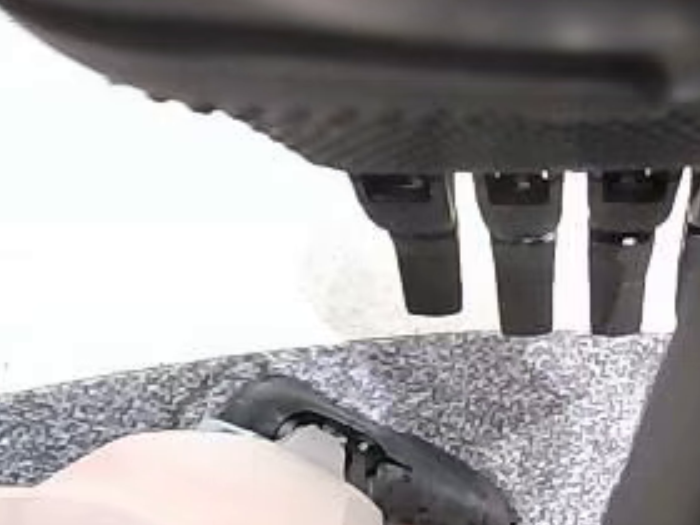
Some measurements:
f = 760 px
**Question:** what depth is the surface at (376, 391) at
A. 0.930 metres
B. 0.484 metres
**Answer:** B

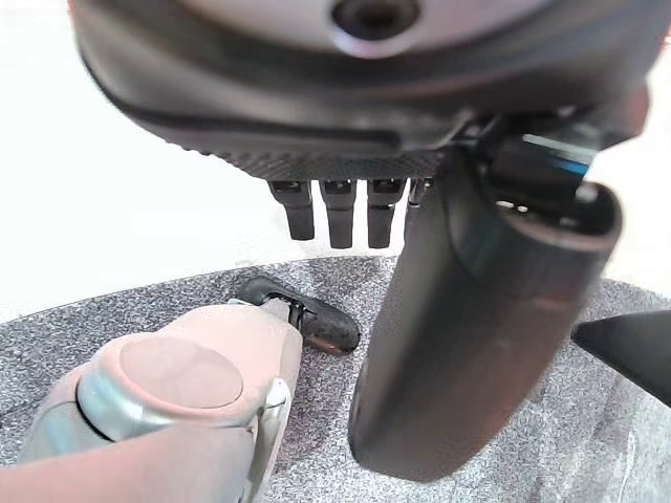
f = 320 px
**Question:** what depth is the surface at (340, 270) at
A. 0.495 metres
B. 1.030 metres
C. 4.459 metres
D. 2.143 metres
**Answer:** A

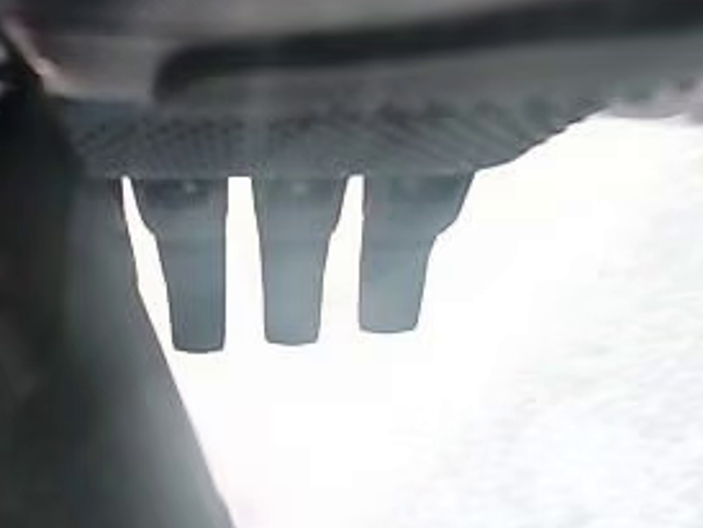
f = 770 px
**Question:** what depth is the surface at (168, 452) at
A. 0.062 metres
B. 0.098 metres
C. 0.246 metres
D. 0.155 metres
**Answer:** A

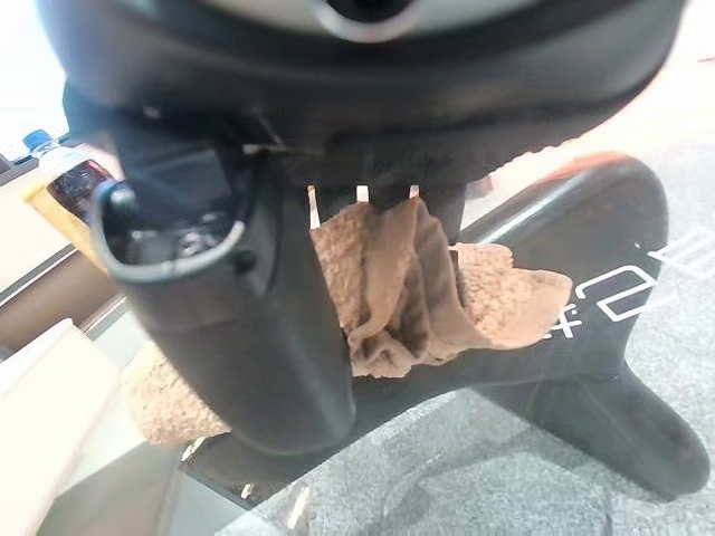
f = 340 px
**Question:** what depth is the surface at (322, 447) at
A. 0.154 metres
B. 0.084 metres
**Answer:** B

